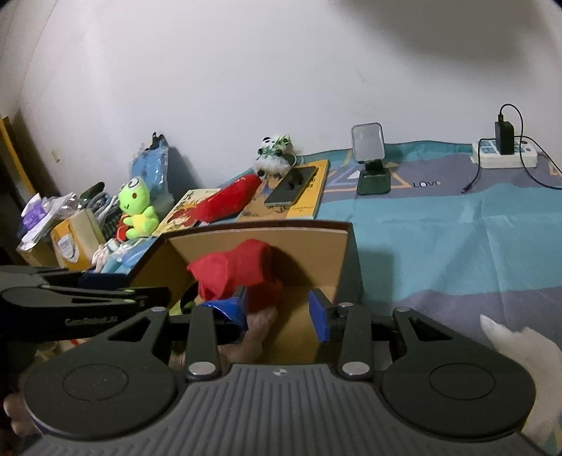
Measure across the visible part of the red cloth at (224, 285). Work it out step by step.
Real span ≈ 9.1 cm
Opposite edges: (199, 295), (271, 268)
Span in the image = √((271 − 199)² + (295 − 268)²) = 77 px
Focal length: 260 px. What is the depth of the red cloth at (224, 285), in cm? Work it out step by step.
Distance = focal length × real span / span in the image = 260 × 9.1 / 77 = 30.7 cm
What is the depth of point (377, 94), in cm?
49.8
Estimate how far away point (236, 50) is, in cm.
52.5
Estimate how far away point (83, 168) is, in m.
1.064
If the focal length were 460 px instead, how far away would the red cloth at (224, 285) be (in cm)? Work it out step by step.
Distance = focal length × real span / span in the image = 460 × 9.1 / 77 = 54.4 cm
